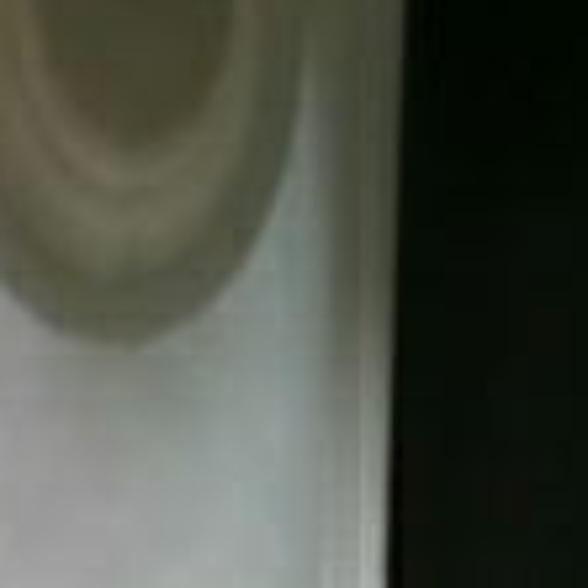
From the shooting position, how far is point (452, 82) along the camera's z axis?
0.107 m

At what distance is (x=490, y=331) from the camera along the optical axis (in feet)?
0.376

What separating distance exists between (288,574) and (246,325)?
22 millimetres

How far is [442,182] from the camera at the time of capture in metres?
0.110

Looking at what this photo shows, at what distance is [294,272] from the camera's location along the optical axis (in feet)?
0.355

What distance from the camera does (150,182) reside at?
0.327 feet

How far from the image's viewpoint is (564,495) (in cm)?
12.1

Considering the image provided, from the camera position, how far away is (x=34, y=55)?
9.6 cm

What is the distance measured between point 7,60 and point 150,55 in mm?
16

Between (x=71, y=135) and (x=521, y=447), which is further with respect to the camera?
(x=521, y=447)

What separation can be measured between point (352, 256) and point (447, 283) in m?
0.013

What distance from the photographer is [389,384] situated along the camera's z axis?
0.374 feet

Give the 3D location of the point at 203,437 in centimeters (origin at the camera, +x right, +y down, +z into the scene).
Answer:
(-1.2, 1.1, 11.1)

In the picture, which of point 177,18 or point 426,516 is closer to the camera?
point 177,18

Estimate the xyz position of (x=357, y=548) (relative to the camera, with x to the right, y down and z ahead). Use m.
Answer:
(0.009, 0.020, 0.118)

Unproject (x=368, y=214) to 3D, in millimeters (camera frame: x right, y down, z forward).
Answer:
(10, -6, 109)

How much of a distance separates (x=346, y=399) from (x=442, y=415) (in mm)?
14

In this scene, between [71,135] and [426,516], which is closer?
[71,135]

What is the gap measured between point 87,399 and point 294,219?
0.030 metres

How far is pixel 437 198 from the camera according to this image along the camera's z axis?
11.0 centimetres
